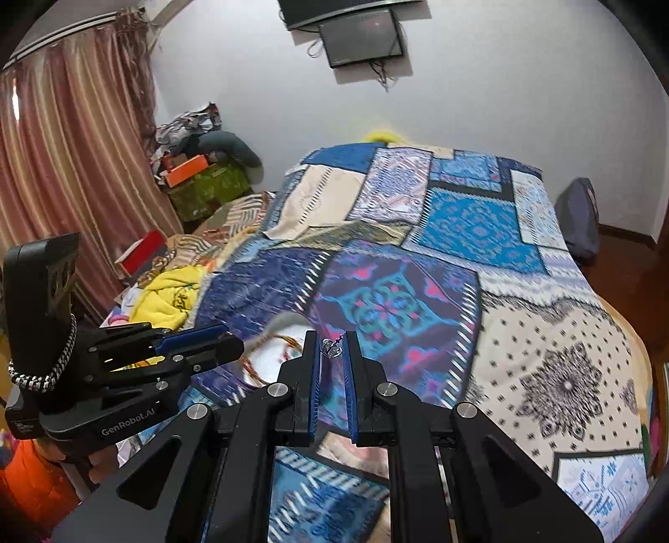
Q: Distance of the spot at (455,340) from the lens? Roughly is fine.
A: 9 in, roughly.
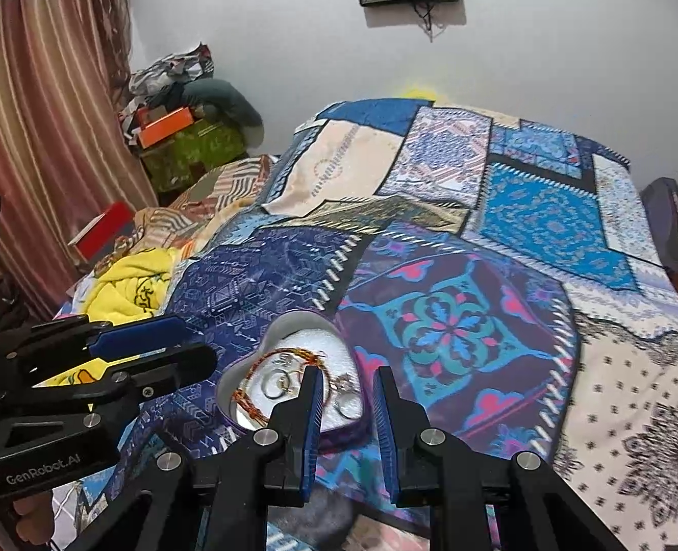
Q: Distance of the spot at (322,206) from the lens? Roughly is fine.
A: 20 in, roughly.
